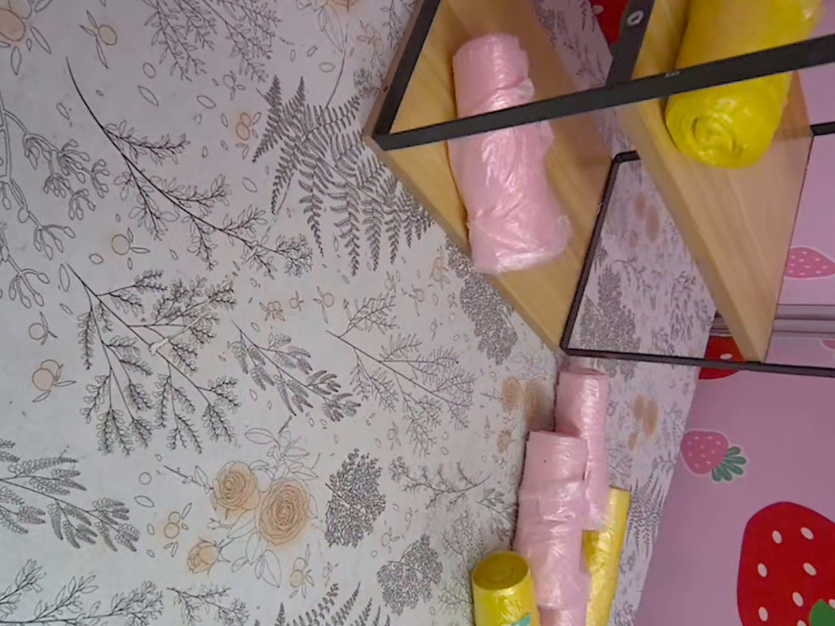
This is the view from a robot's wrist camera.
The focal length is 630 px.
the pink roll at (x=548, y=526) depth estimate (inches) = 21.1
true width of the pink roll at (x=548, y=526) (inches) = 2.2
